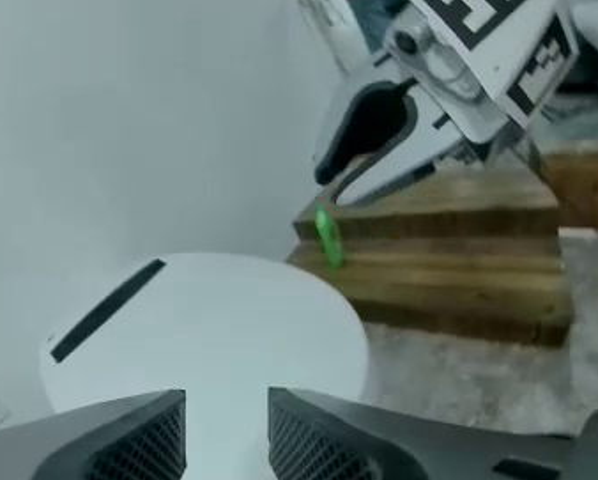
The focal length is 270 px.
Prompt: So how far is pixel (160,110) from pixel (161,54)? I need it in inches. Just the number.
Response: 9.4

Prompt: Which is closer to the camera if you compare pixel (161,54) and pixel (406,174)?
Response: pixel (406,174)

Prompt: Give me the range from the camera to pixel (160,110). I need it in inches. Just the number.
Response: 30.4

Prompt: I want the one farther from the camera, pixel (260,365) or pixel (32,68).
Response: pixel (32,68)

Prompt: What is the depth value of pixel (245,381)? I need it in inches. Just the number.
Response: 11.5

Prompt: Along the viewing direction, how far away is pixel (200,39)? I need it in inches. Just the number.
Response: 36.0

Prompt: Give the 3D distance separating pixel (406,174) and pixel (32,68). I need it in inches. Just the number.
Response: 36.6

